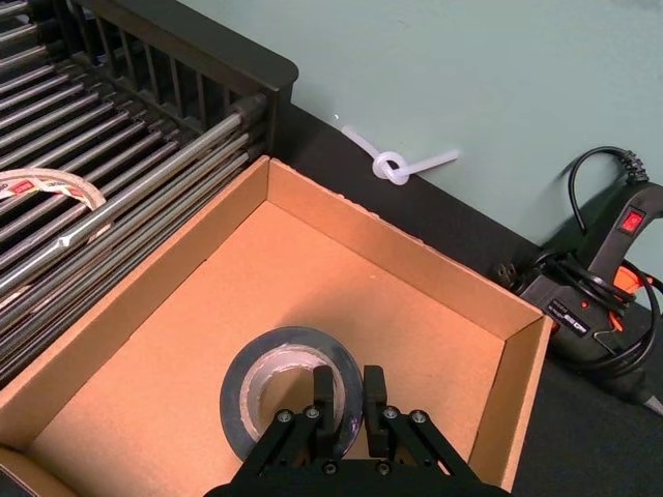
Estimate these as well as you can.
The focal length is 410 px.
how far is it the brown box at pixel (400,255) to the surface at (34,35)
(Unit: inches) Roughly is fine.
12
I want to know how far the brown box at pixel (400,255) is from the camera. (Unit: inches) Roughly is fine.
10
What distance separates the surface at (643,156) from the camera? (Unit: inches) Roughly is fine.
9
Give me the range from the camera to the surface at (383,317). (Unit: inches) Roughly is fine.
10
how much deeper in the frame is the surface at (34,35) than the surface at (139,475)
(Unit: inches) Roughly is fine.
4
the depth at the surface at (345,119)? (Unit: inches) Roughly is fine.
13
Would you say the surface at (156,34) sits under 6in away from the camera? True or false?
false
